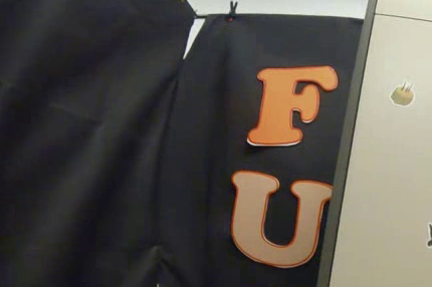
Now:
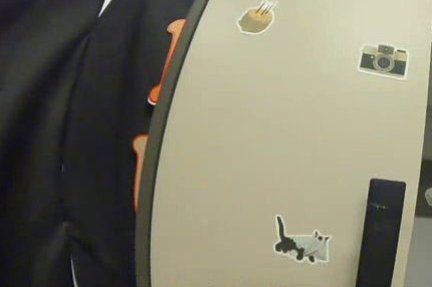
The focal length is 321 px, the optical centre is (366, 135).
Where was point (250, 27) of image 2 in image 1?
[399, 101]
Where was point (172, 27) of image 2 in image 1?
[262, 75]
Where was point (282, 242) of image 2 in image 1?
out of view
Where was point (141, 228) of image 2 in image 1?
[325, 239]
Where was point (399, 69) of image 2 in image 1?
out of view
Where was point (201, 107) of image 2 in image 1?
[373, 155]
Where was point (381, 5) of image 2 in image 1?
out of view
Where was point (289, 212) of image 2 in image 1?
out of view
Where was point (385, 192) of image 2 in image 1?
out of view
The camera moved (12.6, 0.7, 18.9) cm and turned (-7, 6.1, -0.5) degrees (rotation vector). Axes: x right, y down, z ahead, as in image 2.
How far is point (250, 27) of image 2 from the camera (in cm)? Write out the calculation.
Match in image 1: (399, 101)
Lens distortion: too large to triangulate
Depth by eye ≈ 31.8 cm
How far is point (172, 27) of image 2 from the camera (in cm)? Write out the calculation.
Match in image 1: (262, 75)
Lens distortion: too large to triangulate
Depth by eye ≈ 89.6 cm
